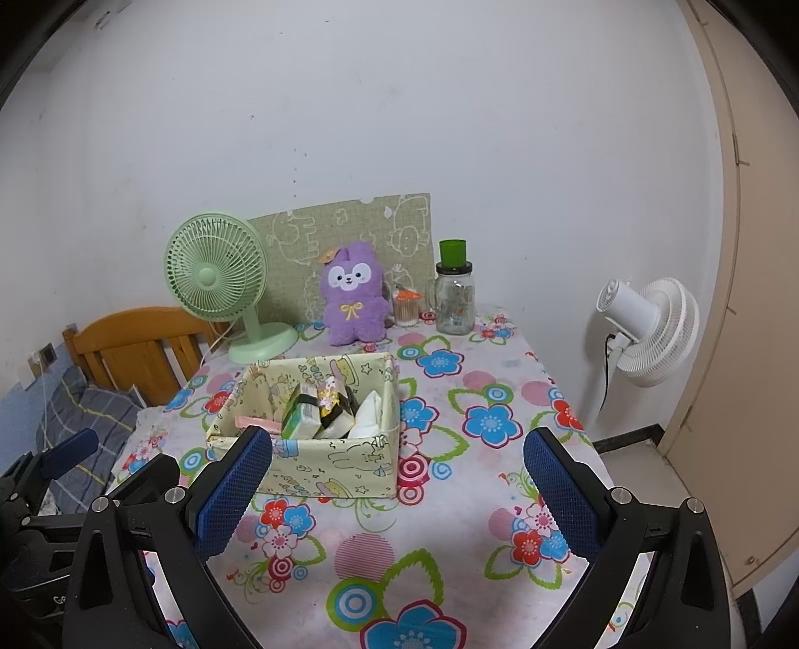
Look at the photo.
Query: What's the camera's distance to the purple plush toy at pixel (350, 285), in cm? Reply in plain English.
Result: Seen from the camera, the purple plush toy at pixel (350, 285) lies at a depth of 61.3 cm.
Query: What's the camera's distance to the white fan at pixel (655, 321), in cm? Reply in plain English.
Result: Seen from the camera, the white fan at pixel (655, 321) lies at a depth of 53.5 cm.
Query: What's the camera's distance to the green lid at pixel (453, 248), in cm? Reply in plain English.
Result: Seen from the camera, the green lid at pixel (453, 248) lies at a depth of 54.8 cm.
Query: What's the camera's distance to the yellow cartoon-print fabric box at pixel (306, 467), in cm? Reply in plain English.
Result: Seen from the camera, the yellow cartoon-print fabric box at pixel (306, 467) lies at a depth of 27.6 cm.
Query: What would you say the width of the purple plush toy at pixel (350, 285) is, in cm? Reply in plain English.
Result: In reality, the purple plush toy at pixel (350, 285) is 12.4 cm wide.
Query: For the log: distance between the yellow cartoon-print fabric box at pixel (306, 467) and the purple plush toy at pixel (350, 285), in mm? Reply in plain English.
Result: As the crow flies, the yellow cartoon-print fabric box at pixel (306, 467) to the purple plush toy at pixel (350, 285) is 413 mm.
